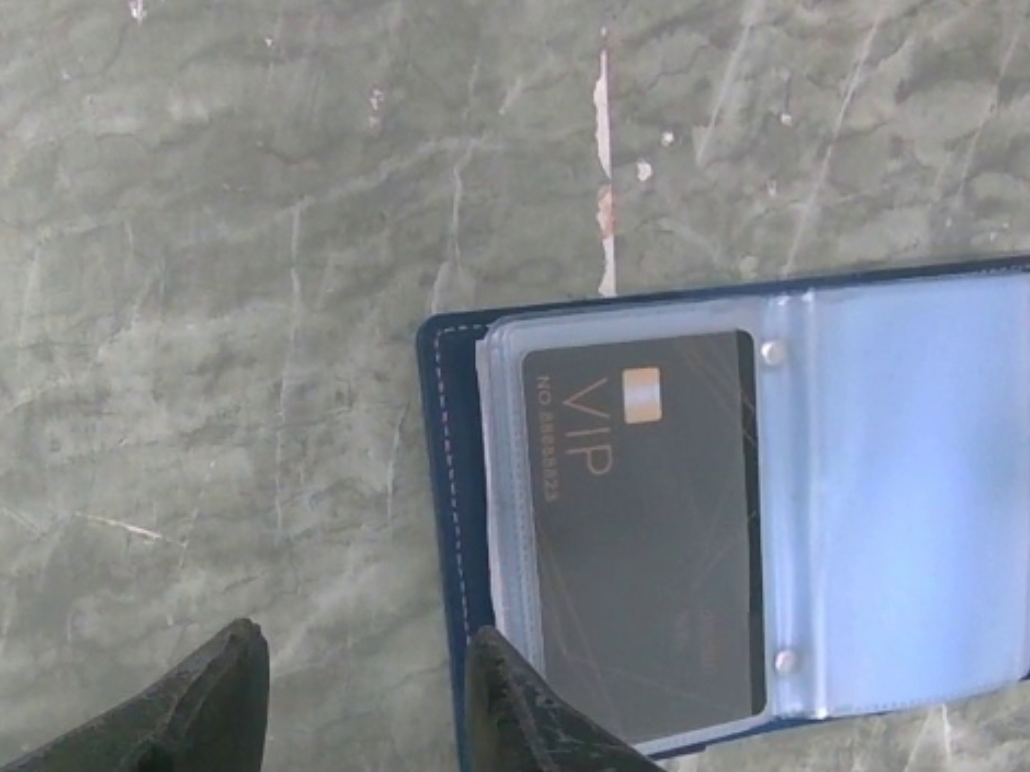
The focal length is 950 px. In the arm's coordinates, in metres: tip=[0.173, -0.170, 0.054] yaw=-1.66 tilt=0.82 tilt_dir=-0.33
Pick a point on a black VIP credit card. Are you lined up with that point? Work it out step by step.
Black VIP credit card: at (641, 404)
Where the gripper would land if it went straight down: (312, 591)
Gap right in the picture ≈ 0.065 m
Gap up in the picture ≈ 0.040 m
Picture right, in the arm's axes = (cos(yaw), sin(yaw)) = (cos(-1.66), sin(-1.66)) = (-0.089, -0.996)
Picture up, in the arm's axes = (-sin(yaw), cos(yaw)) = (0.996, -0.089)
Move = gap right × picture right + gap up × picture up = 0.065 × (-0.089, -0.996) + 0.040 × (0.996, -0.089) = (0.034, -0.068) m
Target = tip + move = (0.173, -0.170) + (0.034, -0.068) = (0.207, -0.238) m
Length of the move = √(0.034² + (-0.068)²) = 0.076 m
Lined up (within 0.02 m)? 0.076 ≥ 0.02, so no
